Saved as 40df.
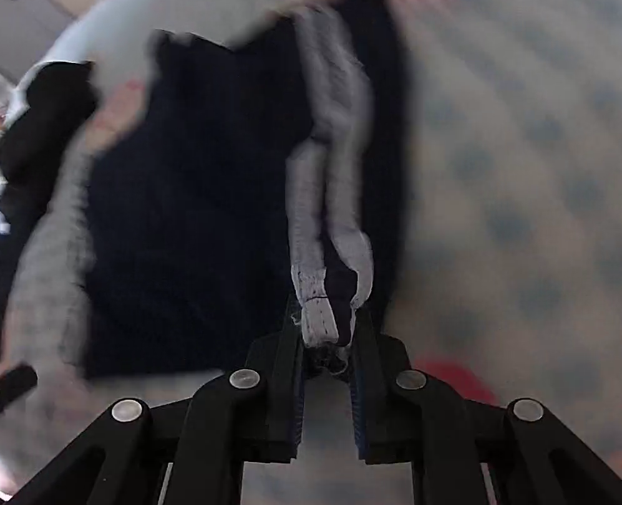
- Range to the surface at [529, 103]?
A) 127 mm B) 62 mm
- A) 127 mm
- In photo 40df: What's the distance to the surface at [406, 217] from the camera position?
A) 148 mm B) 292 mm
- A) 148 mm
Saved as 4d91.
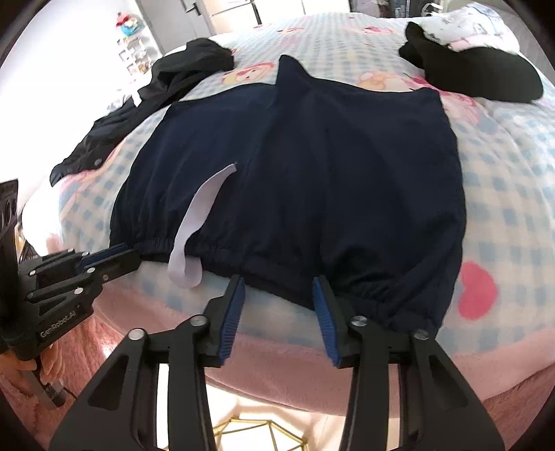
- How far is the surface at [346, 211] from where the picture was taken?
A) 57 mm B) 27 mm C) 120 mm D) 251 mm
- C) 120 mm
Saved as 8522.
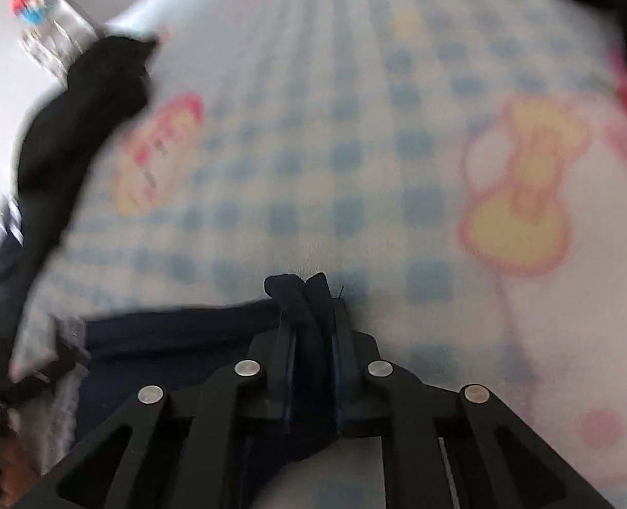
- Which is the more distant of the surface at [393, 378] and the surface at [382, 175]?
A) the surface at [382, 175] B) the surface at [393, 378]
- A) the surface at [382, 175]
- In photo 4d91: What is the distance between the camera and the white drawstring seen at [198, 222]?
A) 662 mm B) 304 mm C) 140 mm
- C) 140 mm
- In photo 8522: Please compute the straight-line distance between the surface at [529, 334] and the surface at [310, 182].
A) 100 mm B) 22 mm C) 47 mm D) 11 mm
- A) 100 mm
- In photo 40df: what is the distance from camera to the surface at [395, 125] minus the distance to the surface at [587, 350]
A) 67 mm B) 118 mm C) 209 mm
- A) 67 mm
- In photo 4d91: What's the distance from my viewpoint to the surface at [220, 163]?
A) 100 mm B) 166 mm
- B) 166 mm
